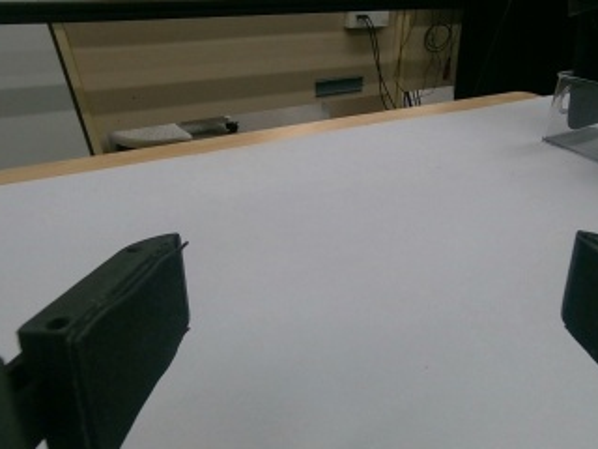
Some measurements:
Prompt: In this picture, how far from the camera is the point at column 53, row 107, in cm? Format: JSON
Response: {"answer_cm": 124.4}

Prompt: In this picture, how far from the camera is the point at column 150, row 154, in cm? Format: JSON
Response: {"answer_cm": 47.6}

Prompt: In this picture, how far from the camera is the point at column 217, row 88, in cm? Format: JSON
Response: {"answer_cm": 143.1}

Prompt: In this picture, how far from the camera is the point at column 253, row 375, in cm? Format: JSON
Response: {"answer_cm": 19.4}

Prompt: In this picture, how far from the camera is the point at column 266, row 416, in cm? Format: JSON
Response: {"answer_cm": 17.6}

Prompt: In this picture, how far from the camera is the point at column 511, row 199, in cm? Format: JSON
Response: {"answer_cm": 32.7}

